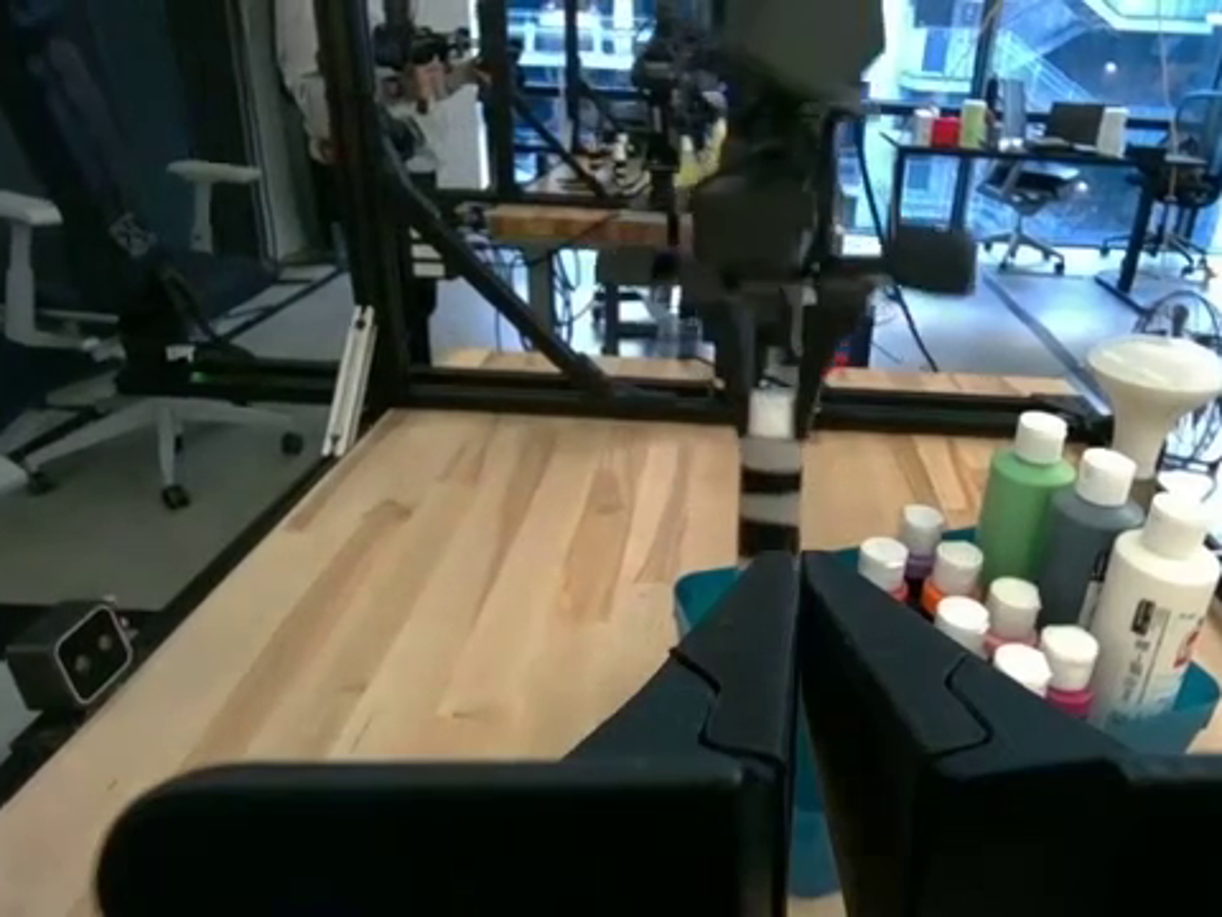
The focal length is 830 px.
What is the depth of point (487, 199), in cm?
180.4
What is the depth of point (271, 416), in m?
2.532
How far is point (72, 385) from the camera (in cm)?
254.9
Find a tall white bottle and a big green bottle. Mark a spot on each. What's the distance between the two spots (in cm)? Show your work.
Tall white bottle: pixel (1159, 584), depth ≈ 39.3 cm
Big green bottle: pixel (1029, 472), depth ≈ 47.9 cm
Difference across the image ≈ 6.1 cm
Depth difference = 47.9 - 39.3 = 8.6 cm
Total distance = sqrt(difference across the image^2 + depth difference^2) = sqrt(6.1^2 + 8.6^2) = 10.5 cm
